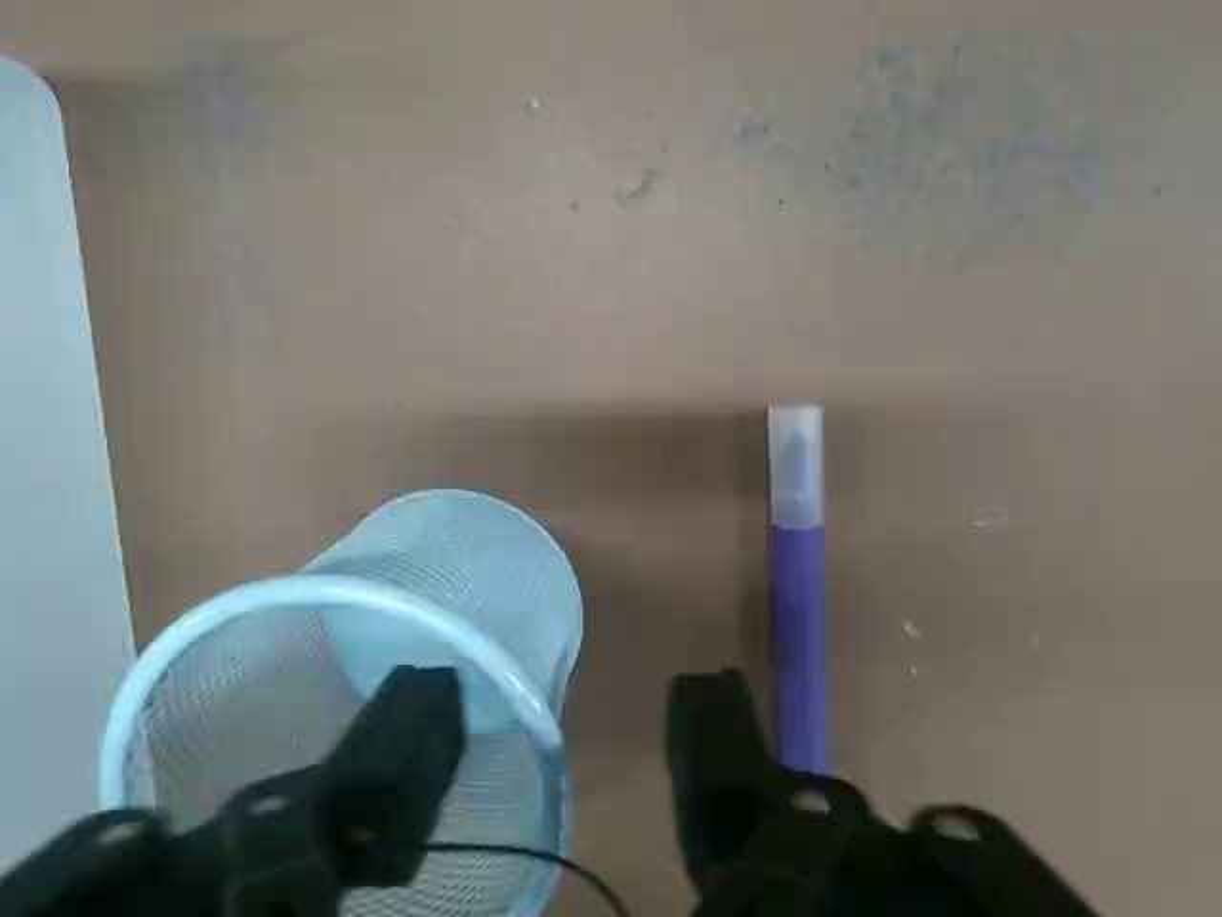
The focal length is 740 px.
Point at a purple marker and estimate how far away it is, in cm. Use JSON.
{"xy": [797, 612], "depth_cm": 22.4}
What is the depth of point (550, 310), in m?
0.216
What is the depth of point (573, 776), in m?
0.242
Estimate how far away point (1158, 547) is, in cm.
22.6
